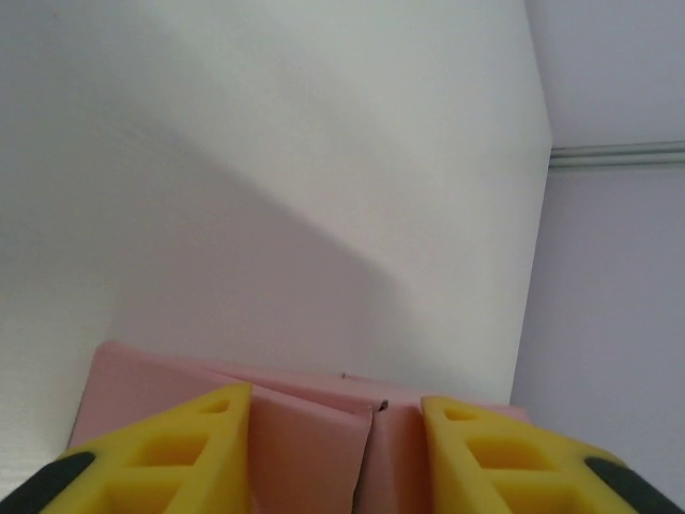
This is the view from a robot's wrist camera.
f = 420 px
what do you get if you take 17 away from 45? 45 minus 17 is 28.
does point (392, 276) sit further than 12 centimetres away from the lens Yes
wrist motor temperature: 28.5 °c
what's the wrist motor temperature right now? 28.5 °c
distance from camera to the spot @ (305, 423)? A rough figure will do. Write numbers in words. Eight centimetres
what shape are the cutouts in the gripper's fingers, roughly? roughly four-sided, with slanted sides
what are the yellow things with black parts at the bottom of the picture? they look like the two fingers of the gripper.
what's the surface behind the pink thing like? it's a plain, smooth, whitish surface with a shadow on it.
